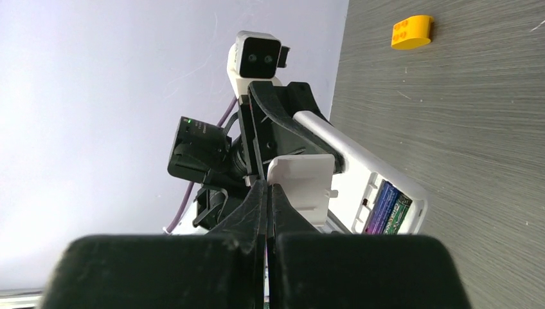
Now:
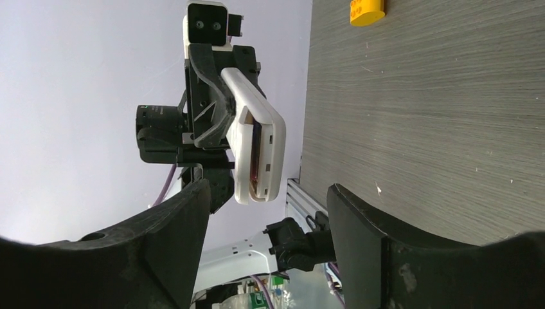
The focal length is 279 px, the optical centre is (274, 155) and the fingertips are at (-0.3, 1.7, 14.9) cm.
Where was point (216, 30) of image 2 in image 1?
[267, 63]
